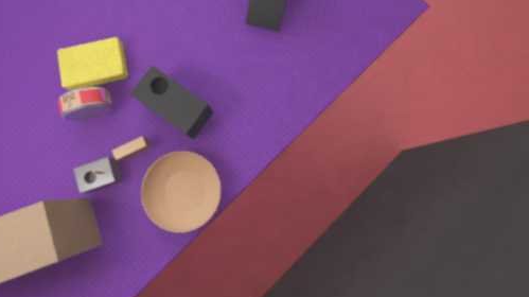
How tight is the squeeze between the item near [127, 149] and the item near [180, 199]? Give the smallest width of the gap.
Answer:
Around 3.3 cm
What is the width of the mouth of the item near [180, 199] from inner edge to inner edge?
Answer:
Around 13.5 cm
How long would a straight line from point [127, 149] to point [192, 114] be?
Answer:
Around 13.7 cm
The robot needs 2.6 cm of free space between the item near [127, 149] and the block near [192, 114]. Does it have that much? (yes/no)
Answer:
Yes
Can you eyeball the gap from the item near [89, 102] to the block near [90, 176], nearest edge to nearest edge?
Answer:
Around 8.5 cm
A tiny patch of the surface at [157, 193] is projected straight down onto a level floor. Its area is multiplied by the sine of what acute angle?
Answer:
Around 55°
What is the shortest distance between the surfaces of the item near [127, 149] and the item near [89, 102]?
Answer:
Around 7.3 cm
